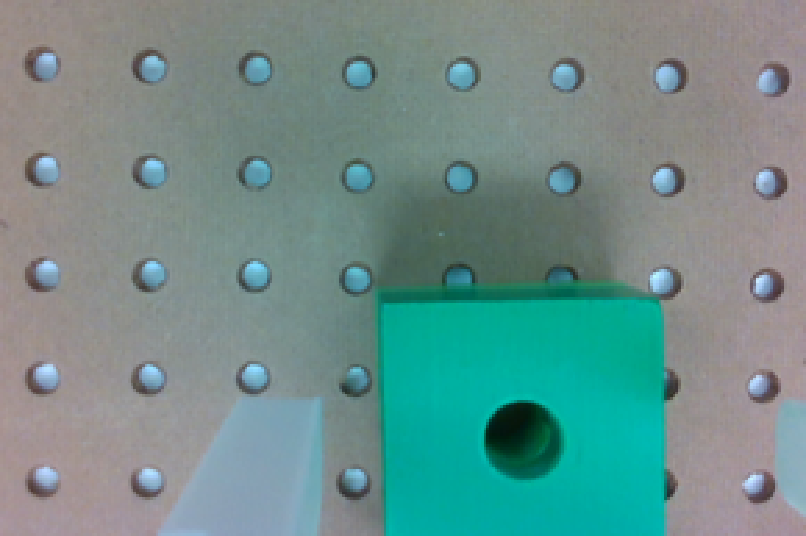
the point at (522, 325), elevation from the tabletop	31 millimetres
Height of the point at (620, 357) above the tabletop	31 millimetres
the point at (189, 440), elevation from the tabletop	0 millimetres
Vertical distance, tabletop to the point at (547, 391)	31 millimetres
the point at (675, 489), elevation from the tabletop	0 millimetres
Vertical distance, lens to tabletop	208 millimetres
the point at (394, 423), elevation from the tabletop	31 millimetres
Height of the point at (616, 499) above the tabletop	31 millimetres
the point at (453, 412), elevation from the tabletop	31 millimetres
